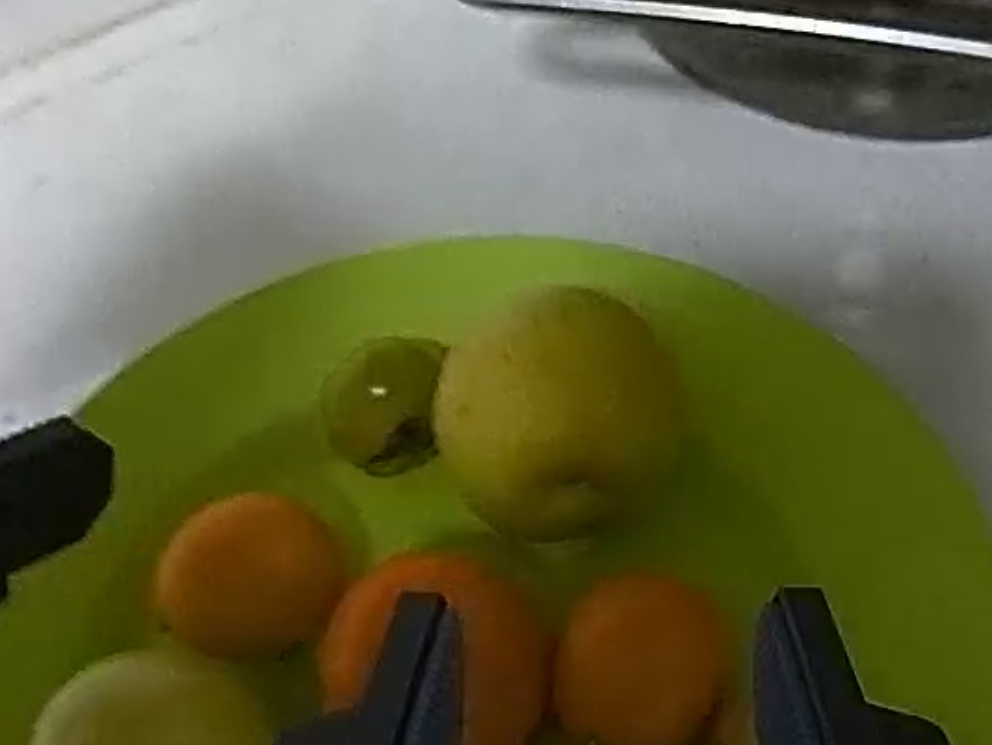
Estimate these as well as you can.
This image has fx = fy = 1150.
Which side edge of the image does the large yellow-green fruit near (560, 409) fail to be nearer to than the small green tomato near (379, 394), right or left?
left
If the small green tomato near (379, 394) were mistakenly moved to exactly where the large yellow-green fruit near (560, 409) is, would it shift to the left or right?
right
